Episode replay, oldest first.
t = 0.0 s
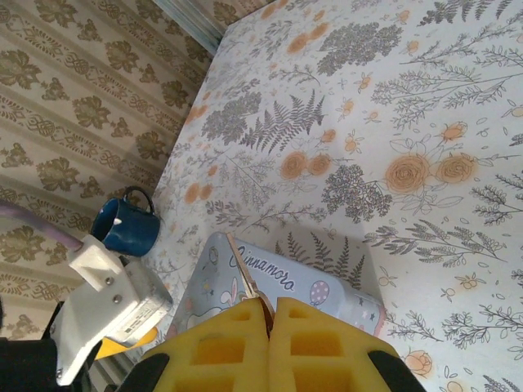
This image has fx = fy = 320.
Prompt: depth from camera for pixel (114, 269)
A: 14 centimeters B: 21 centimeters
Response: B

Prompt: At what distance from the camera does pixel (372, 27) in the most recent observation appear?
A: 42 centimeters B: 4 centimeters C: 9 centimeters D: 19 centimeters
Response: A

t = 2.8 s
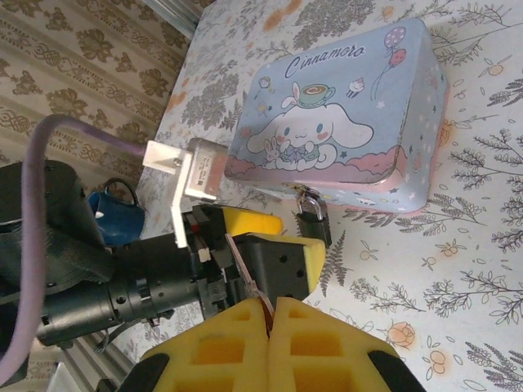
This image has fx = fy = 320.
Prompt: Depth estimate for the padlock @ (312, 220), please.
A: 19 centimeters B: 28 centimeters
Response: B

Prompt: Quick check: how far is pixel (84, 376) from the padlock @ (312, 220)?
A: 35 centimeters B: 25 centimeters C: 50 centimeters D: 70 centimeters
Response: C

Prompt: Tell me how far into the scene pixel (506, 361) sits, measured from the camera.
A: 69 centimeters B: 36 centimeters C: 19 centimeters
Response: C

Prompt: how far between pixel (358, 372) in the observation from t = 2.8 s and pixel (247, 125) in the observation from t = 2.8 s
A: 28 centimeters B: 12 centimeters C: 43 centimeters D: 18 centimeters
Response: A

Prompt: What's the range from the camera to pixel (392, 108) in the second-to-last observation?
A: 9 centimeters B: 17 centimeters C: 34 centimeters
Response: C

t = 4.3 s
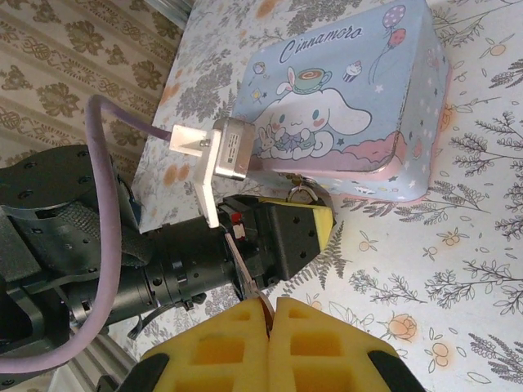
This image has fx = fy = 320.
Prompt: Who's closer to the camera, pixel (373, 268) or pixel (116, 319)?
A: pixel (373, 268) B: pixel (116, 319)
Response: B

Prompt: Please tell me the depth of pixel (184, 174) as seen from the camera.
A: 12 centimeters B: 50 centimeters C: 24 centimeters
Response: B

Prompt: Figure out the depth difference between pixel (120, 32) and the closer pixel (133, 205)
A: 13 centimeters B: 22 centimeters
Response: A

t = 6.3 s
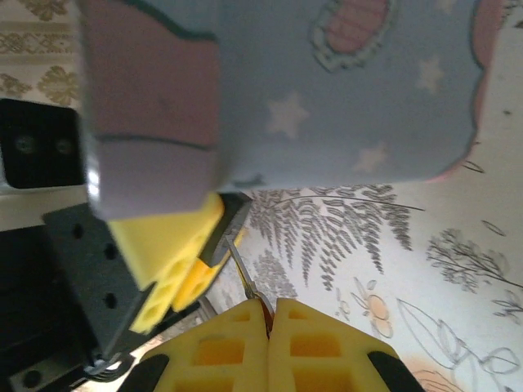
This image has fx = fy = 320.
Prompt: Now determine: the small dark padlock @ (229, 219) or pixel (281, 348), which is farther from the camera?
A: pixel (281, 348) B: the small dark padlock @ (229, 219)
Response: B

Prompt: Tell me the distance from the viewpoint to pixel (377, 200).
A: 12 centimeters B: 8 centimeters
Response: A

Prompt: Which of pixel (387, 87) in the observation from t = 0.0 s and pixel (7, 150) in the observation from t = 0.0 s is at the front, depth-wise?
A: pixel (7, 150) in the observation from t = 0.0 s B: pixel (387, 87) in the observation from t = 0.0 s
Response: B

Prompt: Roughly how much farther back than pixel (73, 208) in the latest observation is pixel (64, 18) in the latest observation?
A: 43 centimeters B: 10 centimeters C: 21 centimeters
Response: A

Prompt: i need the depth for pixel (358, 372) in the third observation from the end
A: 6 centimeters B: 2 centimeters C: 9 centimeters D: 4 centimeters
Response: A

